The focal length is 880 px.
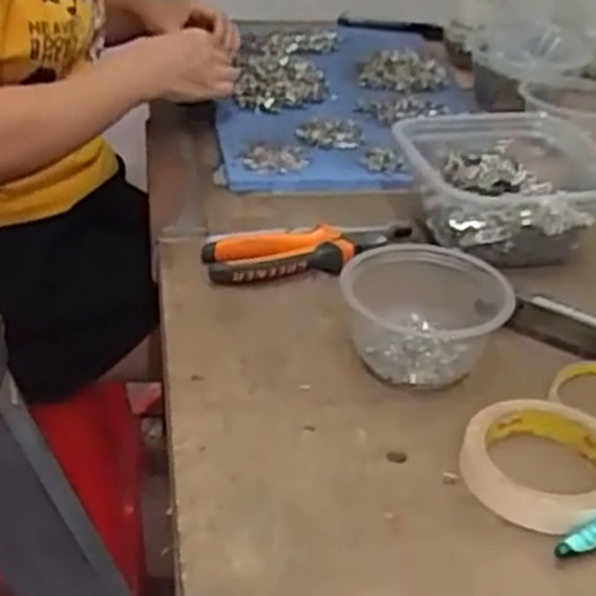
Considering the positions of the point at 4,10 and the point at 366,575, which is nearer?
the point at 366,575

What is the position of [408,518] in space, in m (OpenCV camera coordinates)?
(0.064, 0.128, 0.505)

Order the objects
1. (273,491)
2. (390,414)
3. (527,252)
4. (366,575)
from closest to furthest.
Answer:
1. (366,575)
2. (273,491)
3. (390,414)
4. (527,252)

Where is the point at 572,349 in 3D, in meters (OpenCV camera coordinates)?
(0.200, 0.038, 0.647)

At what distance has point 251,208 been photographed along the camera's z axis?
2.693ft

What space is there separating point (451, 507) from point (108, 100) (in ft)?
1.868

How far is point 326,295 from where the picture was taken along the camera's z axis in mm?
697

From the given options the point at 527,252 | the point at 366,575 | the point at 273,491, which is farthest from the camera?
the point at 527,252

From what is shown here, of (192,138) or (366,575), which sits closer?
(366,575)

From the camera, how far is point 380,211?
0.803 metres

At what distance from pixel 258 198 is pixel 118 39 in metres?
0.374

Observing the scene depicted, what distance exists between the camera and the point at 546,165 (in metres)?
0.865

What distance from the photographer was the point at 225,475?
526 mm

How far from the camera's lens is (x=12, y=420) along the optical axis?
767mm

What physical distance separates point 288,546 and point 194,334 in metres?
0.208

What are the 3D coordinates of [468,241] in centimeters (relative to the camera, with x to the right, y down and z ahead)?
(13.9, -4.6, 72.8)

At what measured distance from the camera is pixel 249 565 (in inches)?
18.31

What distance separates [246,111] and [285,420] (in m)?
0.505

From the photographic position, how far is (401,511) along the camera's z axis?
1.666 feet

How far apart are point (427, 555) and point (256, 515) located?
9.9 cm

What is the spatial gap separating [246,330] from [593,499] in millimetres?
270

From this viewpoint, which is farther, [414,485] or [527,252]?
[527,252]

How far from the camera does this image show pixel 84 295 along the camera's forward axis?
87.9 centimetres
